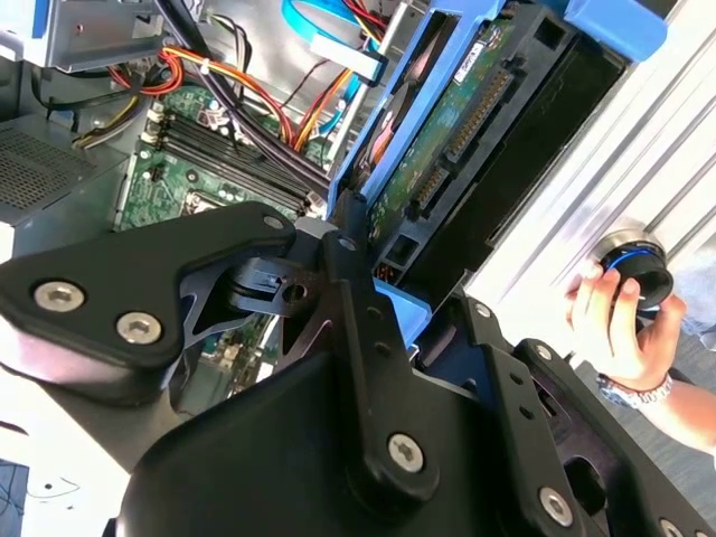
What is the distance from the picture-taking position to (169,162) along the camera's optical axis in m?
0.392

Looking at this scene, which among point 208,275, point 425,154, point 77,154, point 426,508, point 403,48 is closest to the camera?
point 426,508

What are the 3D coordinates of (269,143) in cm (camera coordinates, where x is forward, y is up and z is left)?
(31.6, 8.7, 6.3)

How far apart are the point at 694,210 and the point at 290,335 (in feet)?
1.486

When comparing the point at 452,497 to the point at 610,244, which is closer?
the point at 452,497

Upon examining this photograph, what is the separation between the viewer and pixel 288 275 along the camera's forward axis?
0.112 metres

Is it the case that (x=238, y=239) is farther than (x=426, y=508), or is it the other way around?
(x=238, y=239)

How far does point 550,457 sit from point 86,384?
2.99 inches

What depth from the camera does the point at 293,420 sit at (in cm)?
6.9

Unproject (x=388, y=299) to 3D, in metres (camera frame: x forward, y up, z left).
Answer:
(0.100, -0.007, -0.007)

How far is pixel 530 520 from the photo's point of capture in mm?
63

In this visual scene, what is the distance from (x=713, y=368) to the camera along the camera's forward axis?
1.547 metres

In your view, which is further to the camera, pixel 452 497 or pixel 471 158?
pixel 471 158

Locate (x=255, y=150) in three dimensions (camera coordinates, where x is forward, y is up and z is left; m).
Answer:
(0.377, 0.099, 0.086)

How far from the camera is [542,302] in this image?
0.472 meters

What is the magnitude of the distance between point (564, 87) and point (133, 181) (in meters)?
0.397

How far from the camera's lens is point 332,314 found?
93mm

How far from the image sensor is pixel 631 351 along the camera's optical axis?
415 millimetres

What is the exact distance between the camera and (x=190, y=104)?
365 mm

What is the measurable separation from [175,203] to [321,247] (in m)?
0.340

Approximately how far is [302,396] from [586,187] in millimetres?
410

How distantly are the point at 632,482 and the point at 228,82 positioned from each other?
1.037 ft

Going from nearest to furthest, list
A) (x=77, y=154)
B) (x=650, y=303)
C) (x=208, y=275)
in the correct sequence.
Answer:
(x=208, y=275)
(x=77, y=154)
(x=650, y=303)
